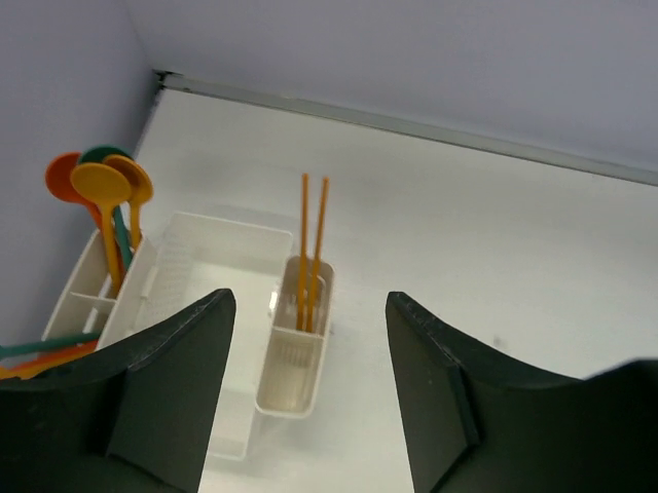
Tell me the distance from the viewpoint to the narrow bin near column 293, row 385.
0.416 metres
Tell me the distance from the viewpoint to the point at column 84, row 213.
0.490 metres
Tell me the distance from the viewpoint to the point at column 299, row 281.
0.342 metres
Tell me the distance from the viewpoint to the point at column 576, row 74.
0.449 metres
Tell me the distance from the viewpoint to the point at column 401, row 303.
0.127 metres
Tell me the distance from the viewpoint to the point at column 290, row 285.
0.349 metres
